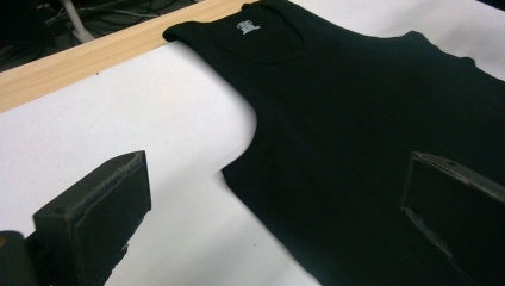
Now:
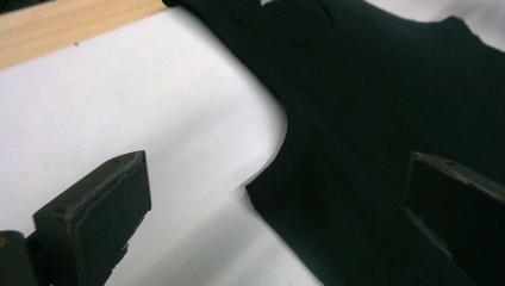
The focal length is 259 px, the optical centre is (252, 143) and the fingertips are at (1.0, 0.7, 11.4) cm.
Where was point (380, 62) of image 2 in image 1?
[343, 72]
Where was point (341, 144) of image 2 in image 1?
[302, 138]
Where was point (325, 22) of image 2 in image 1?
[297, 43]
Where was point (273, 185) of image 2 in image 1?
[243, 168]
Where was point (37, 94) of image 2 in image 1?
[67, 111]
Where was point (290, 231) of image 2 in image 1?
[256, 204]
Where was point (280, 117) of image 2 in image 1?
[252, 118]
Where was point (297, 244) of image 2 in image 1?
[262, 213]
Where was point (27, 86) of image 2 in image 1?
[61, 105]
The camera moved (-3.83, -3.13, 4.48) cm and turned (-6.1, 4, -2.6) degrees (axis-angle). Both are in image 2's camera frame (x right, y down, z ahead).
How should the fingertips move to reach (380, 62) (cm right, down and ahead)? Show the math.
In image 1: (343, 72)
Lens distortion: small
Corrected for the turn = (343, 72) rotated by (6.1, -4, 2.6) degrees = (330, 47)
Parallax in x = 330 - 380 = -50 px
Pixels from centre = 330 - 252 = 78 px
Depth = (focal length * move right - pixels from centre * move ahead) / parallax = (259 * (-3.83) - 78 * 4.48) / (-50) = (-991.97 - 349.44) / (-50) = -1341.41 / (-50) = 26.8 cm
Right of the camera = (x - centre x) * depth / focal length = (380 - 252) * 26.8 / 259 = 13.2 cm
Down from the camera = (y - centre y) * depth / focal length = (62 - 143) * 26.8 / 259 = -8.4 cm
Offset = (right, down, depth) - fingertips = (13.2, -8.4, 26.8) - (1.0, 0.7, 11.4) = (12.2, -9.1, 15.4) cm
Between the fingers? no
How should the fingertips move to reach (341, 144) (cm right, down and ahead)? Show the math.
In image 1: (302, 138)
Lens distortion: small
Corrected for the turn = (302, 138) rotated by (6.1, -4, 2.6) degrees = (285, 112)
Parallax in x = 285 - 341 = -56 px
Pixels from centre = 285 - 252 = 33 px
Depth = (focal length * move right - pixels from centre * move ahead) / parallax = (259 * (-3.83) - 33 * 4.48) / (-56) = (-991.97 - 147.84) / (-56) = -1139.81 / (-56) = 20.4 cm
Right of the camera = (x - centre x) * depth / focal length = (341 - 252) * 20.4 / 259 = 7.0 cm
Down from the camera = (y - centre y) * depth / focal length = (144 - 143) * 20.4 / 259 = 0.1 cm
Offset = (right, down, depth) - fingertips = (7.0, 0.1, 20.4) - (1.0, 0.7, 11.4) = (6.0, -0.6, 9.0) cm
Between the fingers? no
